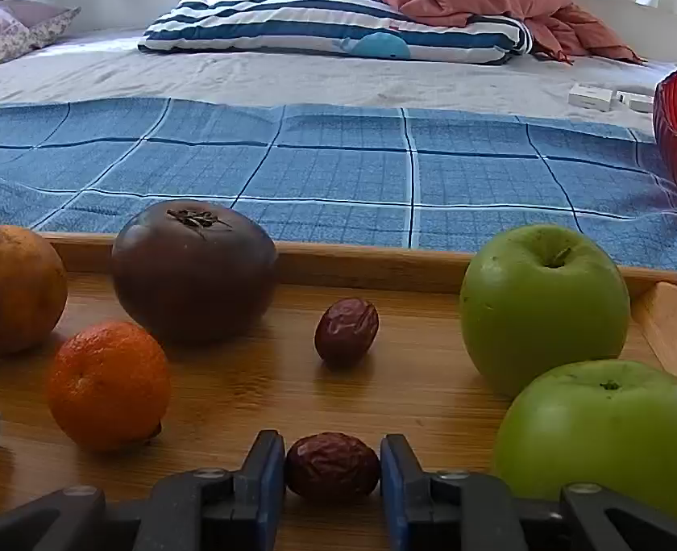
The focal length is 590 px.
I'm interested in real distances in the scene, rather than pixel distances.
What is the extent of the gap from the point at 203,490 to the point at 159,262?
0.431ft

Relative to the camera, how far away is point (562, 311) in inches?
6.97

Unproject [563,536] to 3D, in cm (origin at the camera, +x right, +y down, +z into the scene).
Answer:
(3.5, 4.0, 8.3)

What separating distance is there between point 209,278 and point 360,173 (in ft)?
0.757

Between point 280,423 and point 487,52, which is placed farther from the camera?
point 487,52

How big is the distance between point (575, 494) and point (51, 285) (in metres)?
0.195

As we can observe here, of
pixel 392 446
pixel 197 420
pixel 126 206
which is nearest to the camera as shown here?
pixel 392 446

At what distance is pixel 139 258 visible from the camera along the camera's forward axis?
0.208 meters

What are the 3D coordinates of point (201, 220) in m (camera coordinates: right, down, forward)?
(-0.052, -0.021, 0.224)

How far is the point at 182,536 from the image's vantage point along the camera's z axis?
0.238 feet

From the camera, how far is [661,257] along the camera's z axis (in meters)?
0.334

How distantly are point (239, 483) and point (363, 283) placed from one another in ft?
0.570

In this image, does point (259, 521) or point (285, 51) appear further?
point (285, 51)

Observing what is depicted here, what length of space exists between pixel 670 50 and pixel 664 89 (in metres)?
1.271

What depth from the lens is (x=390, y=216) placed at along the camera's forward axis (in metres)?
0.362

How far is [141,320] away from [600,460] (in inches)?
6.48

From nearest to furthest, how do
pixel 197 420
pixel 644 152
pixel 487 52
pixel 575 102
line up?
pixel 197 420 < pixel 644 152 < pixel 575 102 < pixel 487 52

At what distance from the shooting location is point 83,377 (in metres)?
0.161

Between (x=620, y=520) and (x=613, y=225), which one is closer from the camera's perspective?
(x=620, y=520)

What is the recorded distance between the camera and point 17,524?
0.073 metres

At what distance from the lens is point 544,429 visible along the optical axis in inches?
4.94

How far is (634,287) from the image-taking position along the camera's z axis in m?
0.263

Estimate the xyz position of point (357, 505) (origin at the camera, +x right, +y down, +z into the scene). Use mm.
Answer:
(5, 62, 155)
